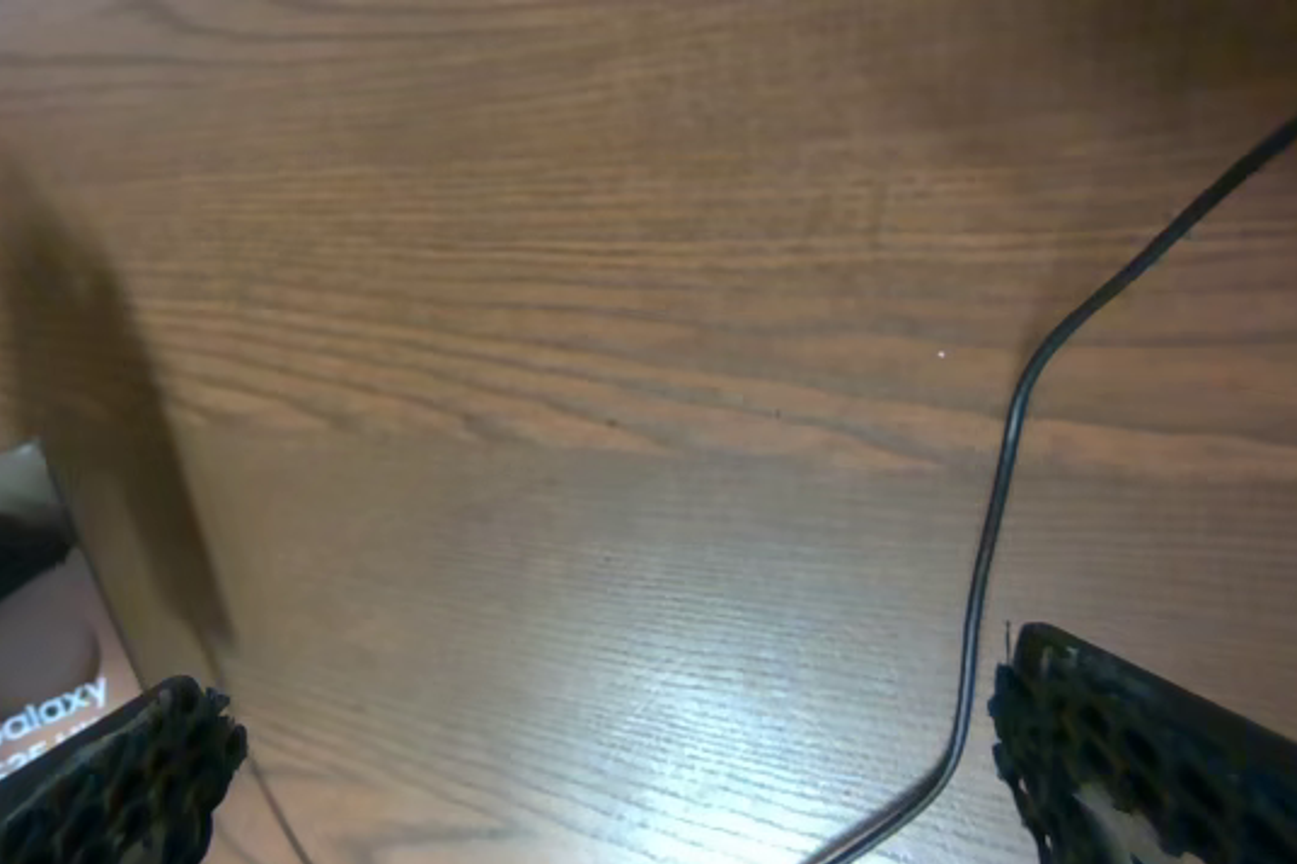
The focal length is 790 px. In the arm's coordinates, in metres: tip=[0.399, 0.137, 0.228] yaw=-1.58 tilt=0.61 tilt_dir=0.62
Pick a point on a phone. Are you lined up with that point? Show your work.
Phone: pixel (32, 674)
Where the gripper would land if lowered vertically: (812, 549)
Error right in the picture ~ -0.352 m
Error up in the picture ~ -0.068 m
Picture right, in the arm's axes = (cos(yaw), sin(yaw)) = (cos(-1.58), sin(-1.58)) = (-0.009, -1.000)
Picture up, in the arm's axes = (-sin(yaw), cos(yaw)) = (1.000, -0.009)
Move = error right * picture right + error up * picture up = -0.352 * (-0.009, -1.000) + (-0.068) * (1.000, -0.009) = (-0.065, 0.353) m
New position = tip + move = (0.399, 0.137) + (-0.065, 0.353) = (0.334, 0.490) m
Distance to move = sqrt((-0.065)**2 + 0.353**2) = 0.359 m
Lined up (within 0.02 m)? 0.359 >= 0.02, so no
